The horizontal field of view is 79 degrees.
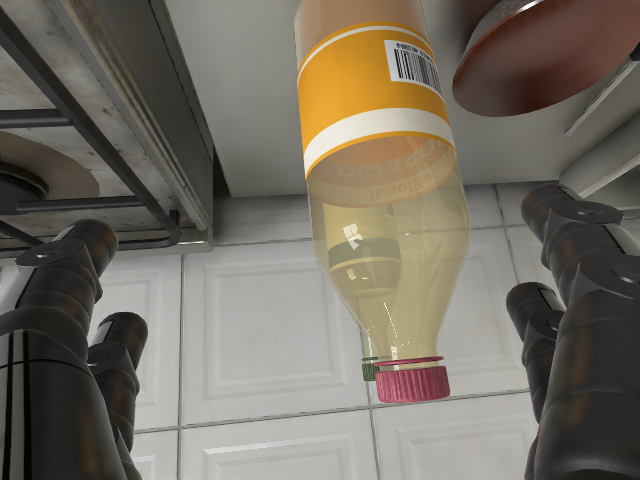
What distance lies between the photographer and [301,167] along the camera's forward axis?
519 millimetres

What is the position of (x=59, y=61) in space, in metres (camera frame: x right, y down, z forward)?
(-0.154, -0.105, 0.230)

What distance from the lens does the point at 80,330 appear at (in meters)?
0.08

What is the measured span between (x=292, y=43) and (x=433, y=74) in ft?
0.43

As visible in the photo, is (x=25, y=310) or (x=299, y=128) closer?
(x=25, y=310)

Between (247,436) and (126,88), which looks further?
(247,436)

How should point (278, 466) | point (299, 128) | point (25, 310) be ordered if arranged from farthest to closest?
point (278, 466) → point (299, 128) → point (25, 310)

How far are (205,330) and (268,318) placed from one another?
0.09 m

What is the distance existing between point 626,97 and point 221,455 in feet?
2.08

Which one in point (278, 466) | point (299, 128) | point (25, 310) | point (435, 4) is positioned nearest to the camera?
point (25, 310)

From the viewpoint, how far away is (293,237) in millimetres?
581

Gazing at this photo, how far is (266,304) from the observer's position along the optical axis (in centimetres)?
54.6

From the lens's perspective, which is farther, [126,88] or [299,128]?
[299,128]

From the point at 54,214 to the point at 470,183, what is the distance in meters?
0.57

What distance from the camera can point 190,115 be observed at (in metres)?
0.44

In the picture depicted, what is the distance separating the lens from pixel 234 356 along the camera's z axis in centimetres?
52.1

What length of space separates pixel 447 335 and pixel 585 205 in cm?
48.2

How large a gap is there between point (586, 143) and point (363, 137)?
46.3cm

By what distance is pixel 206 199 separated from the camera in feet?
1.64

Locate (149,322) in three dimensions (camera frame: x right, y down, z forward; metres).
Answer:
(-0.232, 0.112, 0.529)

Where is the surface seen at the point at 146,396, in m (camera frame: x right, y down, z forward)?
(-0.223, 0.201, 0.500)

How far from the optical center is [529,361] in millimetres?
113

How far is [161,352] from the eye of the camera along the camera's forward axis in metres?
0.52
